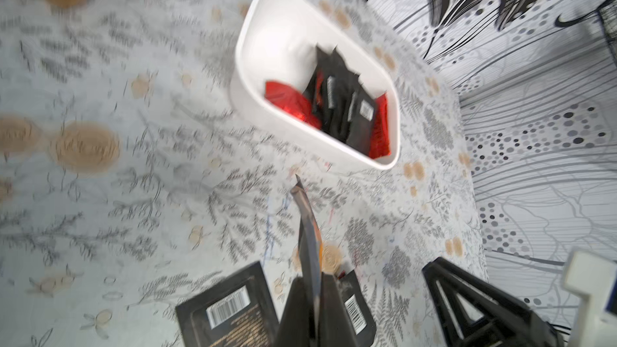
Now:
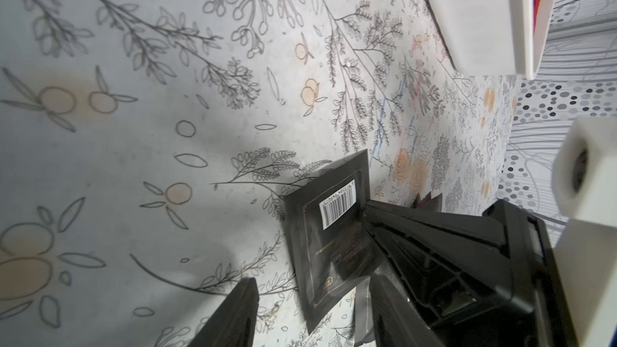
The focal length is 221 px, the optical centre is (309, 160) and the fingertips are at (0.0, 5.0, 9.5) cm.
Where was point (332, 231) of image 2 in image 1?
[222, 329]
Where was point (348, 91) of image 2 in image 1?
[230, 222]
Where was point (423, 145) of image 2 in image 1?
[326, 233]
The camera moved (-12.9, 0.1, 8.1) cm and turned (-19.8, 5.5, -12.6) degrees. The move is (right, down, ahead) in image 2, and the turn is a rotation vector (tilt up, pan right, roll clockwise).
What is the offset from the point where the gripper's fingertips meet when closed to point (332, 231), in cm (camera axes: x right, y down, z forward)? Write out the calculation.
Match in image 1: (222, 329)
Lens distortion: small
Corrected for the turn = (222, 329) rotated by (19.8, -5.5, 12.6) degrees = (189, 214)
Disparity in x = 189 − 332 = -143 px
Pixels from centre = 189 − 309 = -120 px
Depth = (focal length × move right − pixels from centre × move ahead) / disparity = (221 × (-12.9) − (-120) × 8.1) / (-143) = (-2850.9 − (-972)) / (-143) = -1878.9 / (-143) = 13.1 cm
Right of the camera ≈ 1.3 cm
Down from the camera ≈ 3.9 cm
From the fingertips = (right, down, depth) − fingertips = (1.3, 3.9, 13.1) − (0.0, 5.0, 9.5) = (1.3, -1.1, 3.6) cm
Between the fingers? no
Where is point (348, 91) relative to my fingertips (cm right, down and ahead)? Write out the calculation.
Match in image 1: (230, 222)
Lens distortion: small
Corrected for the turn = (230, 222) rotated by (19.8, -5.5, 12.6) degrees = (204, 124)
Disparity in x = 204 − 348 = -144 px
Pixels from centre = 204 − 309 = -105 px
Depth = (focal length × move right − pixels from centre × move ahead) / disparity = (221 × (-12.9) − (-105) × 8.1) / (-144) = (-2850.9 − (-850.5)) / (-144) = -2000.4 / (-144) = 13.9 cm
Right of the camera ≈ 2.4 cm
Down from the camera ≈ -4.1 cm
From the fingertips = (right, down, depth) − fingertips = (2.4, -4.1, 13.9) − (0.0, 5.0, 9.5) = (2.4, -9.1, 4.4) cm
Between the fingers? no
